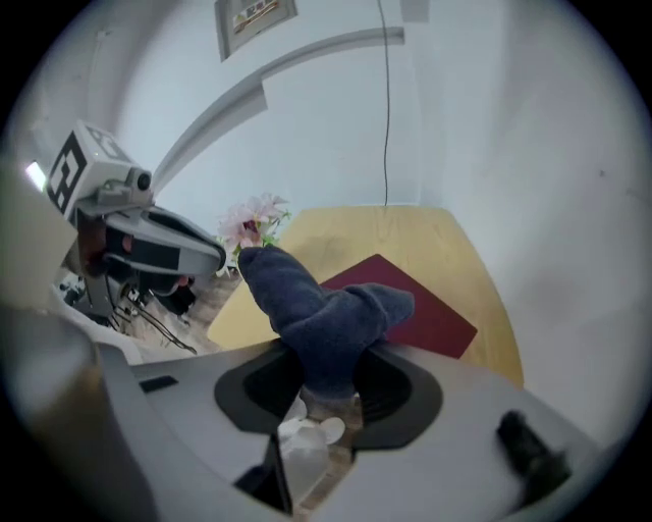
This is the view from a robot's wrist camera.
Locate a dark blue cloth with one point. Return JSON.
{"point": [326, 306]}

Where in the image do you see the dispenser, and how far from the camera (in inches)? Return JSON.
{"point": null, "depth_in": null}

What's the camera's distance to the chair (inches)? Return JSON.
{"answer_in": null}

